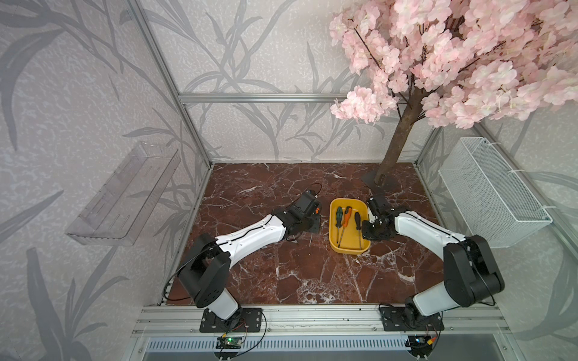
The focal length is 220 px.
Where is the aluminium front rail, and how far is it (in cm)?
(280, 321), 76.2 cm
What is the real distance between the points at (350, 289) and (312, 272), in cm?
15.1
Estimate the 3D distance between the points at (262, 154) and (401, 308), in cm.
94.7
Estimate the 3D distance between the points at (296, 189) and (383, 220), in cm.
52.6
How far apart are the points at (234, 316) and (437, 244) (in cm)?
58.3
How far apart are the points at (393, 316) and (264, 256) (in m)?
0.507
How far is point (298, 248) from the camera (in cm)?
91.7
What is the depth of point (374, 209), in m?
0.755
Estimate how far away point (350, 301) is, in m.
0.789
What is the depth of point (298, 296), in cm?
80.2
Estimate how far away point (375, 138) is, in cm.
116.0
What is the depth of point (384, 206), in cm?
73.5
